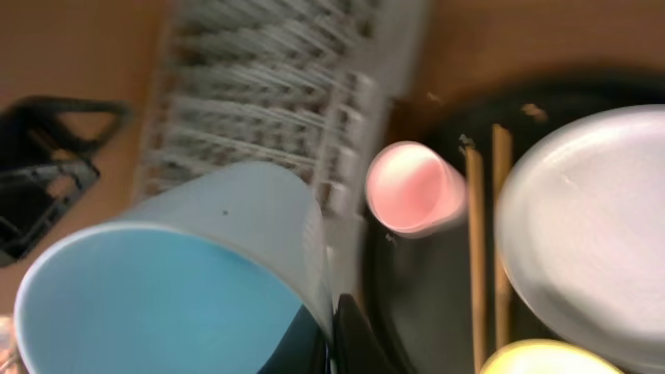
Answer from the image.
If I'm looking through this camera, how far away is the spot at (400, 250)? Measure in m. 0.385m
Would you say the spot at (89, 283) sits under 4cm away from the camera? No
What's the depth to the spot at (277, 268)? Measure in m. 0.083m
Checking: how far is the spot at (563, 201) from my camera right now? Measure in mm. 287mm
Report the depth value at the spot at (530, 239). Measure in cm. 30.1cm
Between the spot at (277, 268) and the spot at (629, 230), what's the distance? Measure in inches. 11.8in
